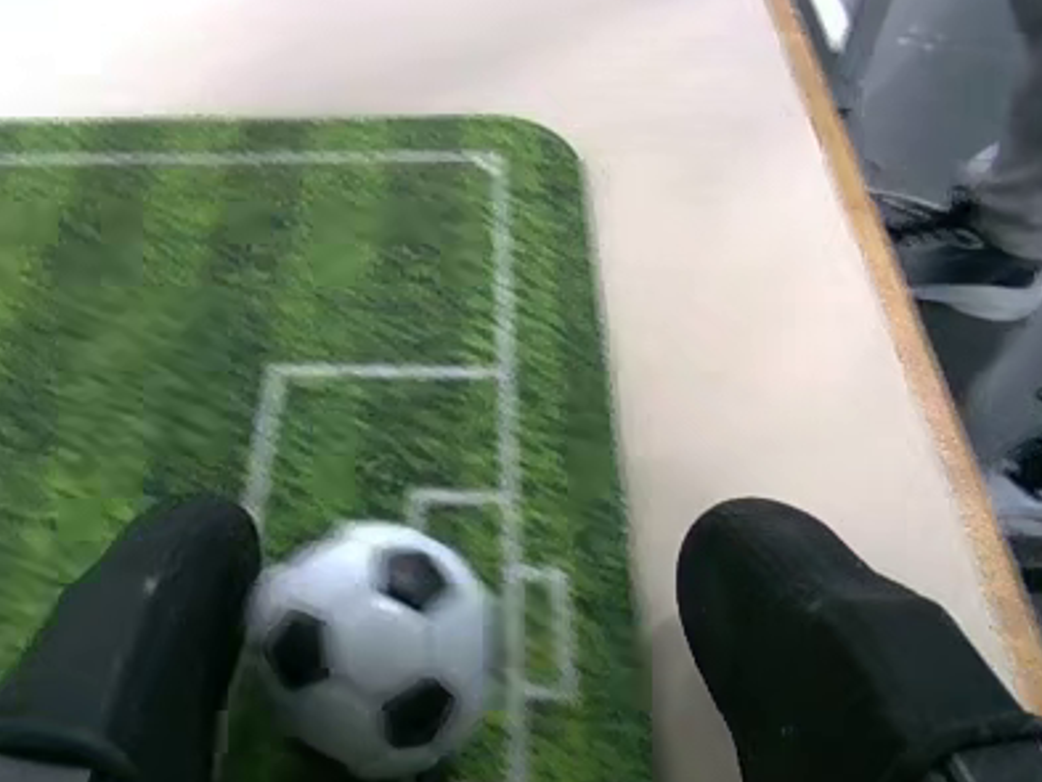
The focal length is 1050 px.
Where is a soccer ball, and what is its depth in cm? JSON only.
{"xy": [375, 650], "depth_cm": 8.5}
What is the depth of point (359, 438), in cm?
12.5
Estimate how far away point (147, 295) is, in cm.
14.1
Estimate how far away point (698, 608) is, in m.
0.10
